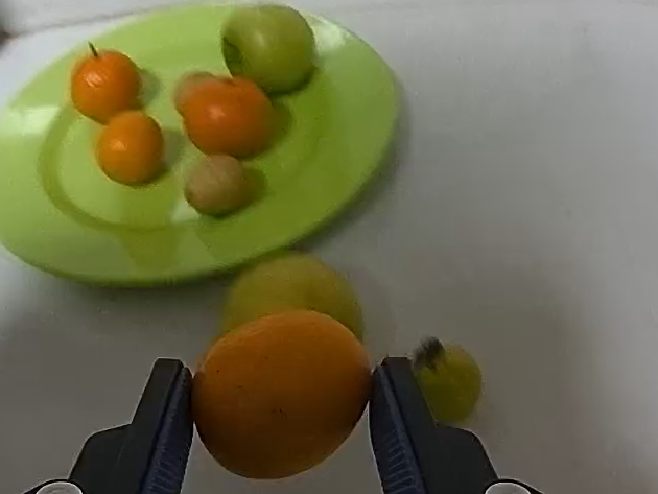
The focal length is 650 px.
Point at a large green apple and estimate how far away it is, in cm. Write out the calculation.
Position in the image: (268, 47)
Edges: (221, 49), (314, 49)
Size in the image = 314 - 221 = 93 px
Physical size ≈ 4.9 cm
Distance = focal length · physical size / size in the image = 650 · 4.9 / 93 = 34.2 cm
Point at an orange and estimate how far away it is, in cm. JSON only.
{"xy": [280, 391], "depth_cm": 10.8}
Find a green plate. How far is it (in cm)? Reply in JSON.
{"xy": [71, 221], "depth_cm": 29.2}
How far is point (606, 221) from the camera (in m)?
0.27
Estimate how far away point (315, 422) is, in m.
0.11
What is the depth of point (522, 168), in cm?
29.7
